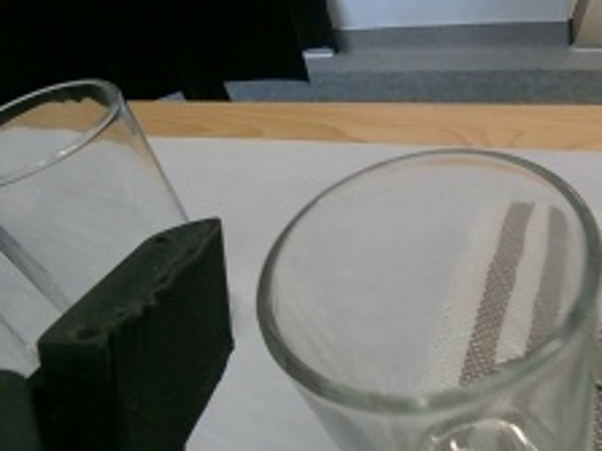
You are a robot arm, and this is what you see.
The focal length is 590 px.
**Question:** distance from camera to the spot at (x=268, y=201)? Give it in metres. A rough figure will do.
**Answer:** 0.33

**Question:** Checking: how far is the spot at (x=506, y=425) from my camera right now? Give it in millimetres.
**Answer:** 89

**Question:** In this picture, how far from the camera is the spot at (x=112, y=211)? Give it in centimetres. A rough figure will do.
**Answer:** 21

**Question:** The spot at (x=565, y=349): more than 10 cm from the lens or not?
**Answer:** no

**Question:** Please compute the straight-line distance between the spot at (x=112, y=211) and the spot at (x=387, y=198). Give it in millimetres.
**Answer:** 110

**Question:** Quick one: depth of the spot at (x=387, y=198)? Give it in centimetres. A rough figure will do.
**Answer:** 13

